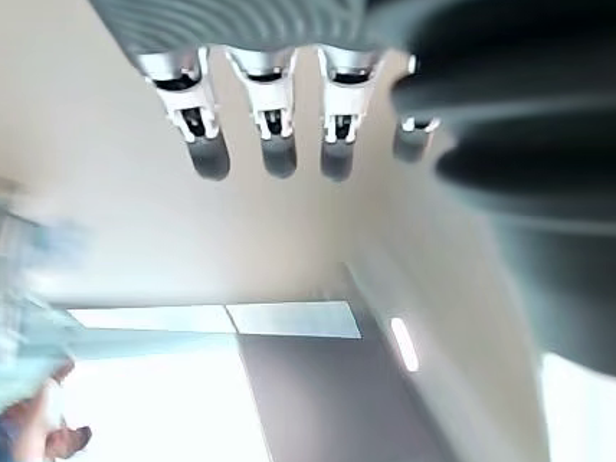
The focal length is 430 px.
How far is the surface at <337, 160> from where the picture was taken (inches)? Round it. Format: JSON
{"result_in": 7}
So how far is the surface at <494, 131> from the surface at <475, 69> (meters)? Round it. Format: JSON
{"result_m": 0.01}
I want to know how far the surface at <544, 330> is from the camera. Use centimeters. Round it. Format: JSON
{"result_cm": 8}
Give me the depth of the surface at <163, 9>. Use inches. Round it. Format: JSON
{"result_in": 3}
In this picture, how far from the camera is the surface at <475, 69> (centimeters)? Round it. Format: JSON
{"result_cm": 6}
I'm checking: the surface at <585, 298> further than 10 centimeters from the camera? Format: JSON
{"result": false}
